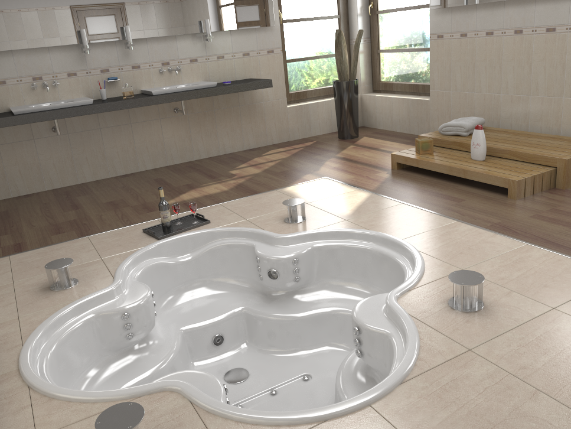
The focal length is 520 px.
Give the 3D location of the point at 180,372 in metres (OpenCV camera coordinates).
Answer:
(-0.42, 0.64, 2.13)

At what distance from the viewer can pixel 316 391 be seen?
285 cm

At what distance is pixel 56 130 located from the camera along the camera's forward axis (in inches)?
186

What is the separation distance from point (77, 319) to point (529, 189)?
295cm

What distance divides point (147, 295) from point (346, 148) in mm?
3258

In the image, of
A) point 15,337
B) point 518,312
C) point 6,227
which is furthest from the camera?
point 6,227

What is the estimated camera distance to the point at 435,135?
4.73 m

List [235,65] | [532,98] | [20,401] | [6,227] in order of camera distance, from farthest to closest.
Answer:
[235,65] > [532,98] > [6,227] > [20,401]

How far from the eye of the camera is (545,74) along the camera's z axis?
4.36 meters

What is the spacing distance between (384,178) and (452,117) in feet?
5.02

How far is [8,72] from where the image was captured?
4655 millimetres

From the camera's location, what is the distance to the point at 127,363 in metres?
2.80

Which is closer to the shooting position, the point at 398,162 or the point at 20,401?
the point at 20,401

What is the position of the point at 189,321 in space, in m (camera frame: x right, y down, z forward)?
(-0.59, 0.65, 3.20)

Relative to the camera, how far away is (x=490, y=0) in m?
4.55

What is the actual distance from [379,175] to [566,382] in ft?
9.24

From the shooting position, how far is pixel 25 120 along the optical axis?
4.37 metres

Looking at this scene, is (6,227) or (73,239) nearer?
(73,239)

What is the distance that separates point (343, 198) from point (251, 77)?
8.14 feet

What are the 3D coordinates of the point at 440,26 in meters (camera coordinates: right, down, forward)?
(1.54, -1.88, 5.21)

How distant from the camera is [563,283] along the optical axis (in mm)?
2414

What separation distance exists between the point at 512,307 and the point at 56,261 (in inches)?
92.5

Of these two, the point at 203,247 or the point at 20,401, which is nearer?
the point at 20,401
